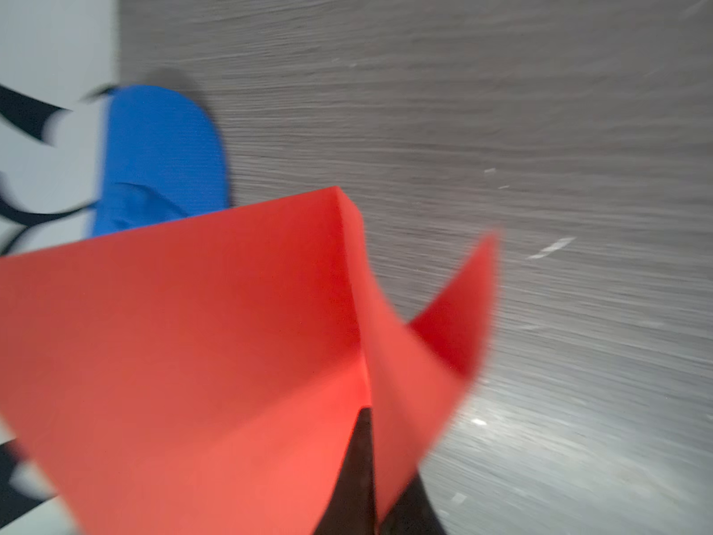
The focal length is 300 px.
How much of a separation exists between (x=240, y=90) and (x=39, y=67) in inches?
10.03

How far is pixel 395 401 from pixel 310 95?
0.220 metres

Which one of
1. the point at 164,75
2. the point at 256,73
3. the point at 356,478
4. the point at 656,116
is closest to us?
the point at 356,478

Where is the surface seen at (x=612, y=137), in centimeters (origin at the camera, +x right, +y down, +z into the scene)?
(14.1, -6.7, 15.3)

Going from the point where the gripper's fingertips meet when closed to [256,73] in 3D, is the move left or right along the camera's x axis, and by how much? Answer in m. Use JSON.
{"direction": "left", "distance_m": 0.088}

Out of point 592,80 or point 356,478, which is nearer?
point 356,478

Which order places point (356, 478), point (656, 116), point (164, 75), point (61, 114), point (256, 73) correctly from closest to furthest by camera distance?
1. point (356, 478)
2. point (656, 116)
3. point (256, 73)
4. point (164, 75)
5. point (61, 114)

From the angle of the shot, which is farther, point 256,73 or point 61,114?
point 61,114

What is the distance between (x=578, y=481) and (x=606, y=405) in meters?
0.050

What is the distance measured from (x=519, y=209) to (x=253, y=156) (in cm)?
21.2

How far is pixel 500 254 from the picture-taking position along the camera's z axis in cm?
18.4

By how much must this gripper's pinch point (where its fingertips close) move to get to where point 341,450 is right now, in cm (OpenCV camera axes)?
(-1.1, 2.8, 4.0)

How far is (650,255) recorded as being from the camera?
5.98 inches

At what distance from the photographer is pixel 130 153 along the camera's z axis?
0.259 meters

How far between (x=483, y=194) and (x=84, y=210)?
0.436 m

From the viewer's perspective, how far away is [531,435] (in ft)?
0.616

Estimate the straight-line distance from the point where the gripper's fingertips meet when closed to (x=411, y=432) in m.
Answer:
0.019

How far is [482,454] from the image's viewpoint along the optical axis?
20.2cm

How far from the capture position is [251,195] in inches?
10.40

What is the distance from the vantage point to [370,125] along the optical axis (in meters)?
0.212

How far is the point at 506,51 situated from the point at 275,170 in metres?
0.183

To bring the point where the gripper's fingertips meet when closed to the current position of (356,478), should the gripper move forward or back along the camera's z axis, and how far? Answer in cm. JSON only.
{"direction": "back", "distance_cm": 2.9}

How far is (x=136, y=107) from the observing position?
0.260 meters

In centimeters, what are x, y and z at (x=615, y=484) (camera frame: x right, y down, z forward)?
(15.3, 12.0, 17.1)

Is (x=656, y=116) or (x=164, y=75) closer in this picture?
(x=656, y=116)

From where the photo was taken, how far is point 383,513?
61mm

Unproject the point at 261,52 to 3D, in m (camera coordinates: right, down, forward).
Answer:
(-0.078, -0.166, 0.245)
